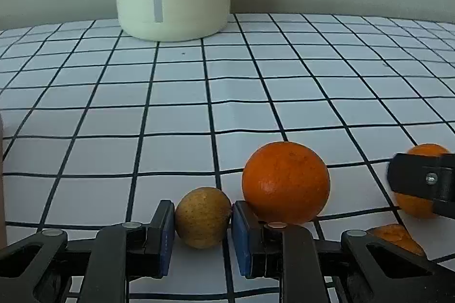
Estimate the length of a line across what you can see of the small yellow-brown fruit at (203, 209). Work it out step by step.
Actual span ≈ 2.7 cm
Endpoints: (194, 248), (209, 186)
Span in the image = √((209 - 194)² + (248 - 186)²) = 64 px
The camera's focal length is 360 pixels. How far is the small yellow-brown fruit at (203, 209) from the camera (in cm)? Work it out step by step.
Depth = focal length · actual span / span in the image = 360 · 2.7 / 64 = 15.2 cm
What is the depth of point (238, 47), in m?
0.368
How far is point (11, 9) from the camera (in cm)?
48.0
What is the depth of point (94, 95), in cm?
28.8
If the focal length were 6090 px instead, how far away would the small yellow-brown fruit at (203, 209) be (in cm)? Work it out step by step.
Depth = focal length · actual span / span in the image = 6090 · 2.7 / 64 = 256.9 cm
